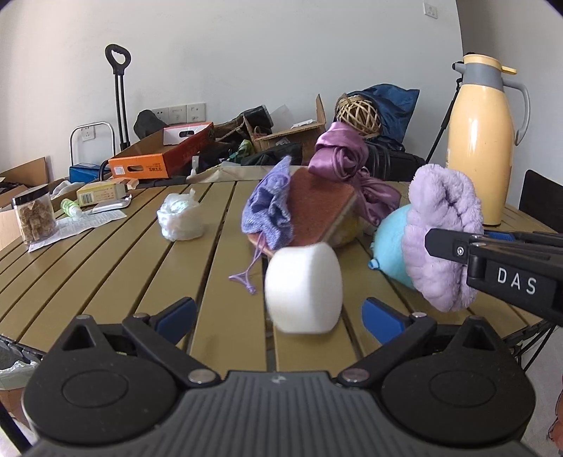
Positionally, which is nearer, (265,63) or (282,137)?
(282,137)

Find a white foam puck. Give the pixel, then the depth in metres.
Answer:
(303,287), 0.158 metres

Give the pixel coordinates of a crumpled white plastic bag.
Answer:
(180, 220)

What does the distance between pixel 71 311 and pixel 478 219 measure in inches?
13.51

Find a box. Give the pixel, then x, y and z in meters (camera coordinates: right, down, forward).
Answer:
(102, 193), at (-0.410, -0.094, 0.499)

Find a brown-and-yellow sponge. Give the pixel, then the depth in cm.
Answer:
(318, 214), 24.8 cm

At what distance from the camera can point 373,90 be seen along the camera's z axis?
0.955 metres

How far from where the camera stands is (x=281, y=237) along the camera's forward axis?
22.4 centimetres

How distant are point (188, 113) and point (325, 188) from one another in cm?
104.6

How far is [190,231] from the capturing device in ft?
1.056

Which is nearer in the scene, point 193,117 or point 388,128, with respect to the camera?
point 388,128

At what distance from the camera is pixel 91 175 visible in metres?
0.933

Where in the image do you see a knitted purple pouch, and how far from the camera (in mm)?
(269,207), 210 mm

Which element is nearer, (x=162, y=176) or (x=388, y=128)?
(x=162, y=176)

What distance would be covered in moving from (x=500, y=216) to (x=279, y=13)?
1184 millimetres

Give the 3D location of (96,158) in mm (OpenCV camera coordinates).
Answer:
(-930, -389, 1054)

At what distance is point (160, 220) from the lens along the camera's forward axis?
30.8 centimetres

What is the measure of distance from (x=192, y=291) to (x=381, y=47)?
4.410 ft

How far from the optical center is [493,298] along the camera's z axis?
0.198 metres

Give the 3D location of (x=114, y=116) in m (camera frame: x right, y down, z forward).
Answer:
(-0.806, -0.574, 0.996)

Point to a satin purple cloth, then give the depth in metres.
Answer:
(341, 153), 0.234 metres

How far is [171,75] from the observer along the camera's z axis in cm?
96.3

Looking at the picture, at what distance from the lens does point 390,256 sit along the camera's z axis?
239mm
